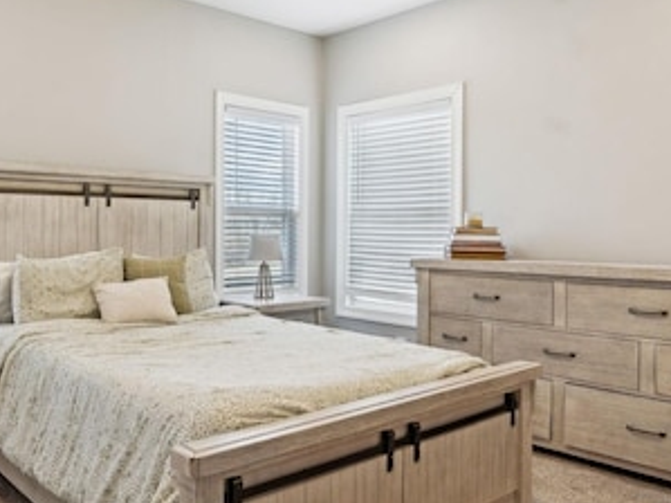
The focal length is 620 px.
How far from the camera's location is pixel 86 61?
3750 millimetres

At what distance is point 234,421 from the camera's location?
1.81 metres

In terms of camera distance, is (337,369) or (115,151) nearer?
(337,369)

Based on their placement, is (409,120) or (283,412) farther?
(409,120)

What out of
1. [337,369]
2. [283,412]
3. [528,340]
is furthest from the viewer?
[528,340]

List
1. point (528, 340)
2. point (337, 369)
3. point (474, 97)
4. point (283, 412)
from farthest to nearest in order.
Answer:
point (474, 97)
point (528, 340)
point (337, 369)
point (283, 412)

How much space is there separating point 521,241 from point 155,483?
10.5ft

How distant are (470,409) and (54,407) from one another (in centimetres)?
160

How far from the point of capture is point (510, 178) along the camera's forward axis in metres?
4.44

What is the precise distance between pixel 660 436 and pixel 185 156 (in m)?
3.17

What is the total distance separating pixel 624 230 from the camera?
13.2 feet

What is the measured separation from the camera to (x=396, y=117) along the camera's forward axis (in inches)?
196

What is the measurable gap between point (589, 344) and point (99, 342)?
8.21 ft

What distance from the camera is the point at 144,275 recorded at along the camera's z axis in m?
3.53

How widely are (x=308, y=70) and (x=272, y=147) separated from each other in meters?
0.75

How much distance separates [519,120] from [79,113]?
2.84 meters

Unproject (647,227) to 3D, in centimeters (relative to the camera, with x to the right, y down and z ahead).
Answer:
(166, -14, 394)

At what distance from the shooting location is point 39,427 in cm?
232

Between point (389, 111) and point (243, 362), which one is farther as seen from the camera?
point (389, 111)

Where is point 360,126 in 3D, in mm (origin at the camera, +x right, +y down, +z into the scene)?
(158, -1012, 5192)

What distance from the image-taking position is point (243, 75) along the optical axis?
4.78 metres

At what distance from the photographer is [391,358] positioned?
2661mm

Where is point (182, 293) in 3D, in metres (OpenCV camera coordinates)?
(-0.92, 0.25, 3.63)
